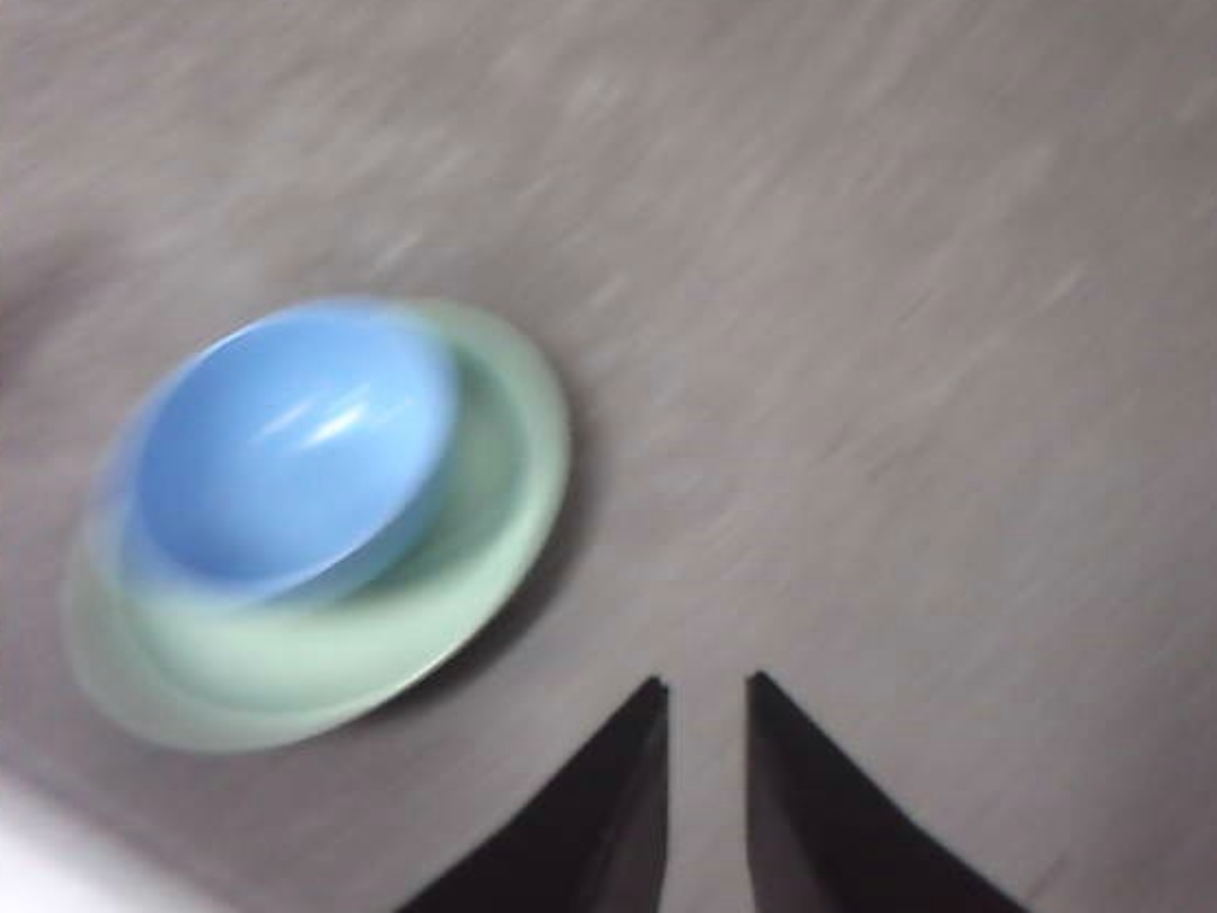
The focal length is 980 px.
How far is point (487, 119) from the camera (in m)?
0.569
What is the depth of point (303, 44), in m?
0.629
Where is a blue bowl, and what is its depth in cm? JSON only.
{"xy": [279, 469], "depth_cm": 44.0}
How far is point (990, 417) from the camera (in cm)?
42.6
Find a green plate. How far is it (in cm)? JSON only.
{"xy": [195, 673], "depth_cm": 41.0}
